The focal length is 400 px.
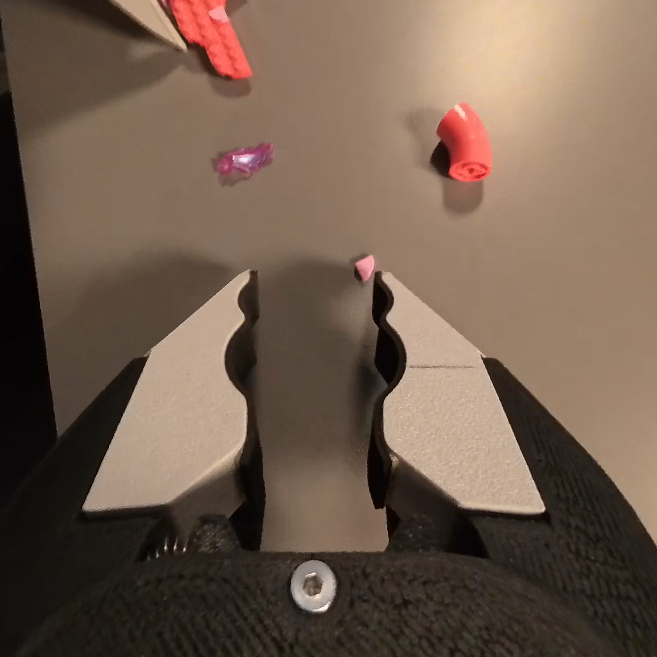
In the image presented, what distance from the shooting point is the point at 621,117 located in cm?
15.4

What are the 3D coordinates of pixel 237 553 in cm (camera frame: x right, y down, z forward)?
(-1.2, 3.0, 5.5)

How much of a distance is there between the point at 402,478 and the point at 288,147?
0.158m

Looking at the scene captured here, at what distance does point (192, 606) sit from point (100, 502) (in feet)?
0.084

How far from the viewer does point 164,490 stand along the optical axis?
0.066 m

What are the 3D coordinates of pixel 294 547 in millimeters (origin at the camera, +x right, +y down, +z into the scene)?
(-13, 82, 153)

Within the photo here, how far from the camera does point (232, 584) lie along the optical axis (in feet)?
0.169

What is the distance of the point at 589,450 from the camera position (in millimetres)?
141

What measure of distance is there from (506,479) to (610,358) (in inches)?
4.03

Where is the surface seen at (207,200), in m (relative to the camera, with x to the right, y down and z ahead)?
(-0.058, -0.061, 0.183)

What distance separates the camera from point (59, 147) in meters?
0.205

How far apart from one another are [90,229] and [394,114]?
15.7 cm

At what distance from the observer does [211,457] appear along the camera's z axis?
71mm

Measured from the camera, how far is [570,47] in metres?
0.162

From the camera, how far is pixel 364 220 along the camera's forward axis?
6.61 inches

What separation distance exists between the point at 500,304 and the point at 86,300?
0.185 metres

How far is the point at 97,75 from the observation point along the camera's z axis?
20.8 centimetres

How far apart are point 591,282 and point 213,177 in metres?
0.165
